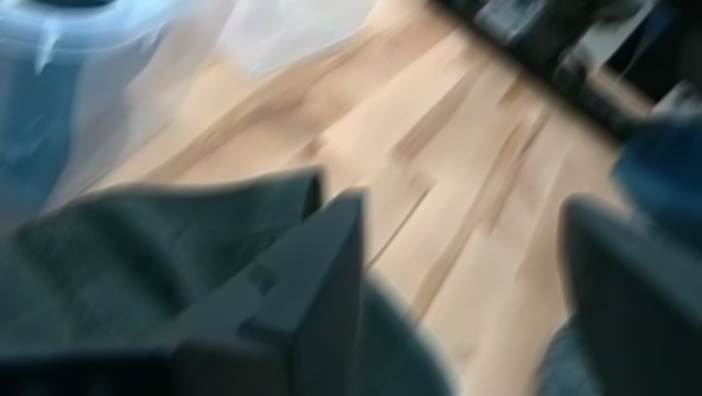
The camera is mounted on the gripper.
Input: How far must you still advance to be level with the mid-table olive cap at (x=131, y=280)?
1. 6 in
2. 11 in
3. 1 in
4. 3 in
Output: 1
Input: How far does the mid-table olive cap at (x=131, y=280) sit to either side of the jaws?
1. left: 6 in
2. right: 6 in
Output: 1
